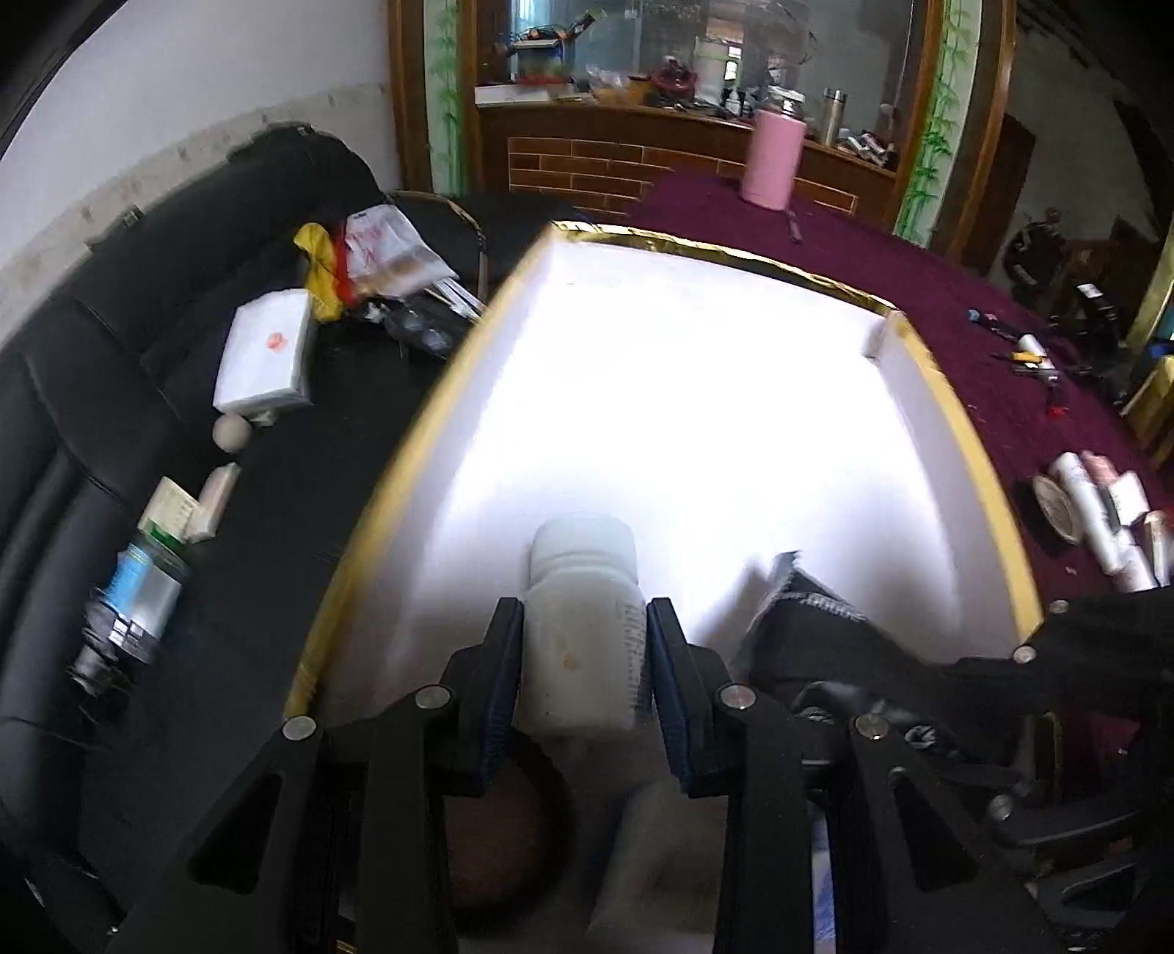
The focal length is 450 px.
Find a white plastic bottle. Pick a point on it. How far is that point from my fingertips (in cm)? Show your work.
Where the fingertips would meet: at (583, 610), depth ≈ 13.1 cm
White plastic bottle: at (580, 624), depth ≈ 10.7 cm
Ahead = object depth − fingertip depth = 10.7 − 13.1 = -2.4 cm
Right of the fingertips ≈ -0.1 cm
Down from the fingertips ≈ -0.3 cm
Distance = √(ahead² + right² + down²) = √((-2.4)² + (-0.1)² + (-0.3)²) = 2.4 cm
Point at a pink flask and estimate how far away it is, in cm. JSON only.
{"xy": [775, 158], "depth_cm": 42.2}
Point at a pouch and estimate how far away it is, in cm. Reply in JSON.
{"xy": [800, 617], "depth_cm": 10.7}
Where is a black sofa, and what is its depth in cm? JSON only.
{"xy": [275, 526], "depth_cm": 53.4}
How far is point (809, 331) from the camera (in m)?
0.233
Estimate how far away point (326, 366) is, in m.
0.745
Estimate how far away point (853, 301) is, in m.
0.217
